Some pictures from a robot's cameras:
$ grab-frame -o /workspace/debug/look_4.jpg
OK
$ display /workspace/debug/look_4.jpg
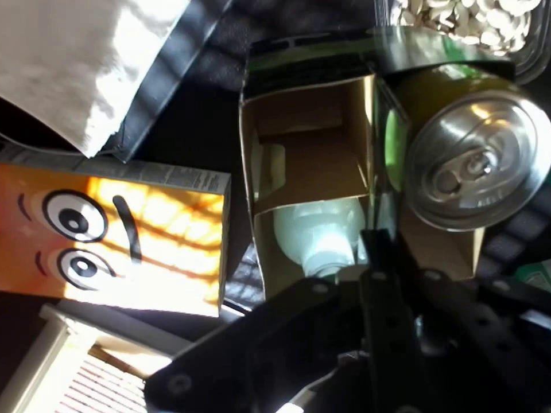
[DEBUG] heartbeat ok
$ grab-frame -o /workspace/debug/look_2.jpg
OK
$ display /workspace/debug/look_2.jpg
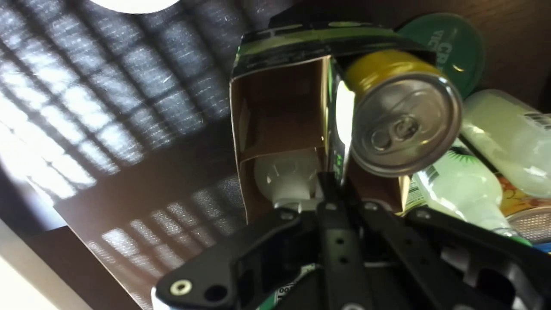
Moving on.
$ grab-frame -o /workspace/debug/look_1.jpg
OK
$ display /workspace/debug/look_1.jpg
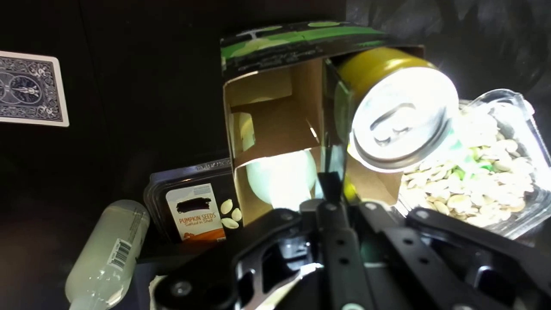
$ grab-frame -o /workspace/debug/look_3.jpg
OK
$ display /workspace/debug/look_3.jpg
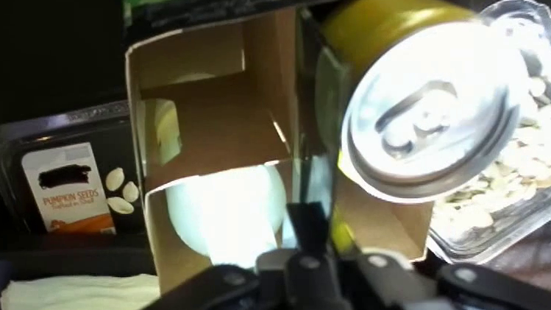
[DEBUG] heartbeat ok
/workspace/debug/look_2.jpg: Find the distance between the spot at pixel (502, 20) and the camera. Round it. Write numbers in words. twenty-five centimetres
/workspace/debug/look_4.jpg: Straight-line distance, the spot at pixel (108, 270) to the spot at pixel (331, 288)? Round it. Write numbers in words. forty-six centimetres
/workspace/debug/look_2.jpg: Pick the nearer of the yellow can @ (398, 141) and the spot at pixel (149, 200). the yellow can @ (398, 141)
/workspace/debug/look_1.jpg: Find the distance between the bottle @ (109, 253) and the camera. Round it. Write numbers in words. twenty-eight centimetres
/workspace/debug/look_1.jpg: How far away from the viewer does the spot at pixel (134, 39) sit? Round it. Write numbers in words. twenty-seven centimetres
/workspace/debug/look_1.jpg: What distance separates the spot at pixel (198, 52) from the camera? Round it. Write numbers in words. twenty-eight centimetres
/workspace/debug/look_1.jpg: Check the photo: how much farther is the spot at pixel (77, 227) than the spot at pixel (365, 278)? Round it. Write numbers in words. twenty-seven centimetres
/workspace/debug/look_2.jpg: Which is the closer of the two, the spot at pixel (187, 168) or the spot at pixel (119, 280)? the spot at pixel (187, 168)
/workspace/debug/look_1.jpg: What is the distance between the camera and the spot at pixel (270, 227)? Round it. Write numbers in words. eleven centimetres
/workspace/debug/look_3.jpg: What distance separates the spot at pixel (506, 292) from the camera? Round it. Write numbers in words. twelve centimetres
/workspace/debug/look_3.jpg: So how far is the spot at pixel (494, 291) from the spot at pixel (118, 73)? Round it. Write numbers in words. twenty-nine centimetres
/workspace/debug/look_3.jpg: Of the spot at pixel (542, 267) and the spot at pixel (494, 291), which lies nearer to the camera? the spot at pixel (494, 291)
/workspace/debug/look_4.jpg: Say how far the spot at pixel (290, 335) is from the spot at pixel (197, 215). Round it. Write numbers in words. thirty-eight centimetres
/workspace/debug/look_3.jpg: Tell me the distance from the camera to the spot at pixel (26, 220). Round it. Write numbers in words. thirty-nine centimetres
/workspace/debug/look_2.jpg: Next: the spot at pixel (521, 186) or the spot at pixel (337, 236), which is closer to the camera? the spot at pixel (337, 236)
